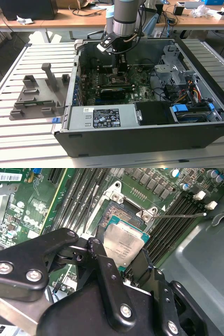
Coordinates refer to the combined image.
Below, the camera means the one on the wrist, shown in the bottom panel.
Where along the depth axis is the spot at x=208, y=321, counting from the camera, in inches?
Depth: 3.6 in.

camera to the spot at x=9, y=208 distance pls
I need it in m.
Around 0.178 m.

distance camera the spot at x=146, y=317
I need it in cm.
Roughly 7.5 cm.

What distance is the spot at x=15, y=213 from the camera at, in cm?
Estimated at 18.1 cm.

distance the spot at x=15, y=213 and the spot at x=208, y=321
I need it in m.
Roughly 0.233 m.

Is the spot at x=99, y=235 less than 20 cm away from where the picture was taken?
yep

